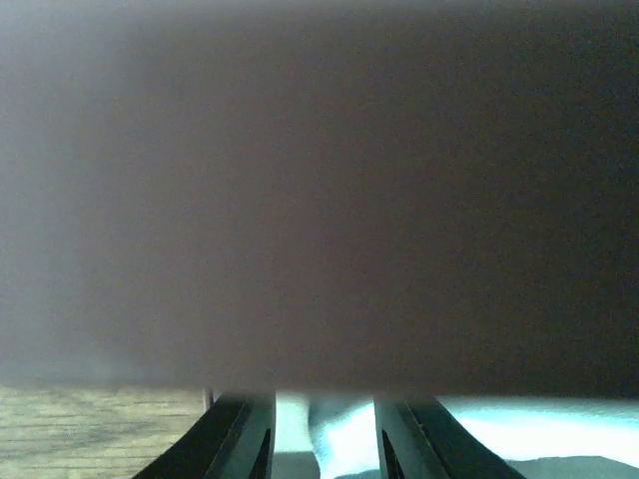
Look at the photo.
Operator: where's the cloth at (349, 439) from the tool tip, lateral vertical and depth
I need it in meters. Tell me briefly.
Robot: Estimate: 0.006 m right, 0.018 m down and 0.001 m back.
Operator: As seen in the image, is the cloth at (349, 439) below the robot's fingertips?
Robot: Yes.
